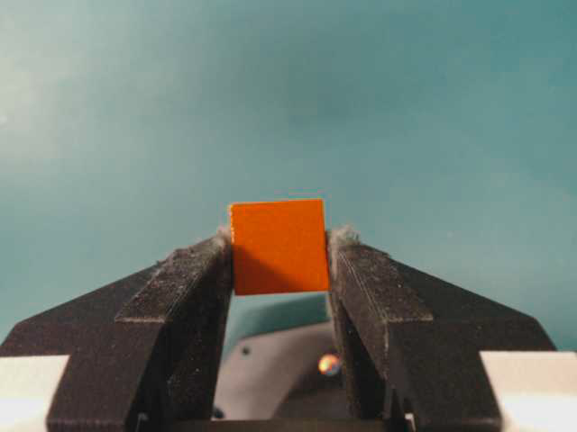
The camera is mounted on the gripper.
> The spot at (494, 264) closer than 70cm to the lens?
Yes.
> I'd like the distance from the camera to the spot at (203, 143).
It's roughly 36.0cm from the lens.
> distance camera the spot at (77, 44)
I'd say 37.0cm.
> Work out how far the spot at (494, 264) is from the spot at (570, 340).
Just about 6.1cm.
